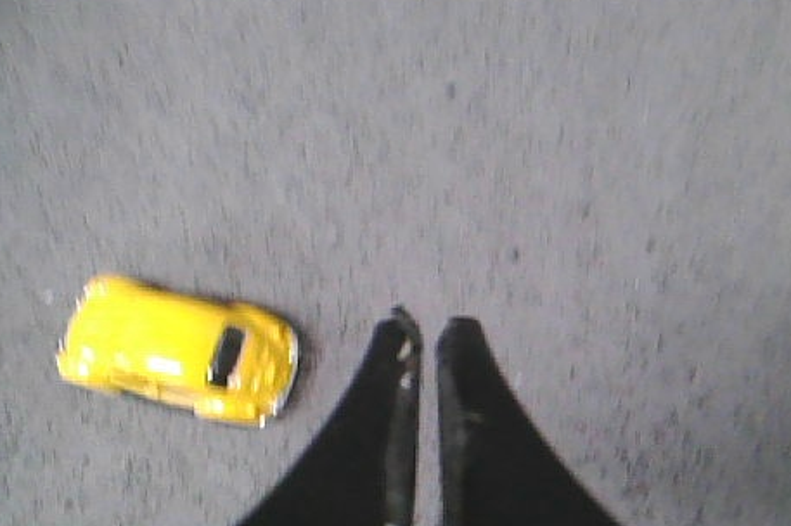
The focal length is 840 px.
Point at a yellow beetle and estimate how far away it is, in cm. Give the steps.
Location: (217, 359)
Edges: (69, 321), (292, 377)
Span in the image = sqrt((292 - 69)**2 + (377 - 321)**2) = 230 px
Actual span ~ 10.4 cm
Distance from the camera = focal length * actual span / span in the image = 840 * 10.4 / 230 = 38.0 cm
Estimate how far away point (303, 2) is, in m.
0.47
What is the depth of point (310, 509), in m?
0.07
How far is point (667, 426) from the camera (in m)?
0.34
